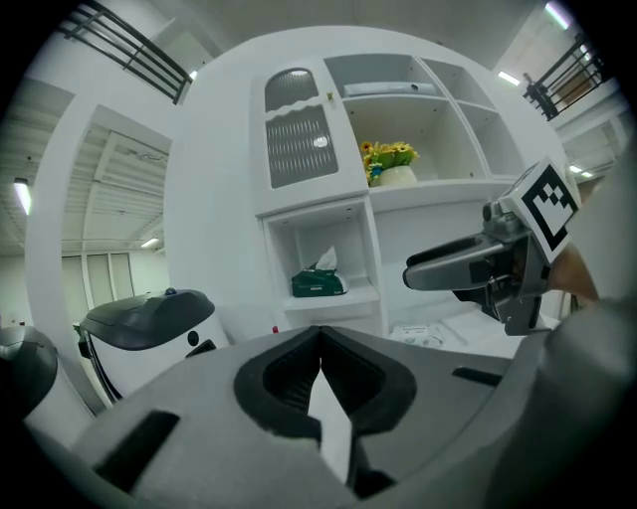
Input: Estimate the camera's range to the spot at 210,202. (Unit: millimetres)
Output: 713 mm
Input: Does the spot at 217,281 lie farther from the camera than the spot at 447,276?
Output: yes
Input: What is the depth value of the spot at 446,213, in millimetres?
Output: 509 mm
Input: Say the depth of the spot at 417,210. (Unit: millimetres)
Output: 532 mm
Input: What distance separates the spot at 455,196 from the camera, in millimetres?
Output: 411 mm
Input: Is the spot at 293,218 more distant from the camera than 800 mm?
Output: no
